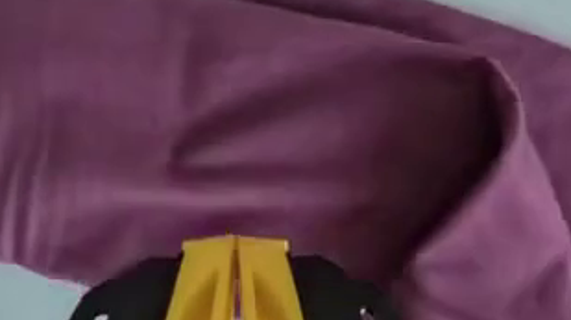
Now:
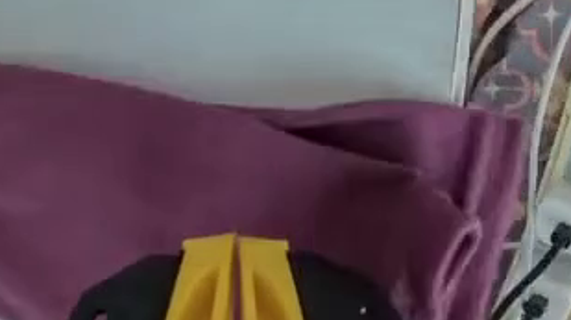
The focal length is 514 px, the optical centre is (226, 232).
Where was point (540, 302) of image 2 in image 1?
out of view
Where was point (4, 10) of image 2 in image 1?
out of view
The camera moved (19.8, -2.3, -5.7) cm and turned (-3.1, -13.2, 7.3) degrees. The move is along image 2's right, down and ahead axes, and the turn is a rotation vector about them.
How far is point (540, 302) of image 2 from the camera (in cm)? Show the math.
Same point in image 1: out of view, so can't triangulate
Depth ≈ 28.0 cm
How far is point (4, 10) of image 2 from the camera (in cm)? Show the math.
Same point in image 1: out of view, so can't triangulate
Depth ≈ 27.1 cm
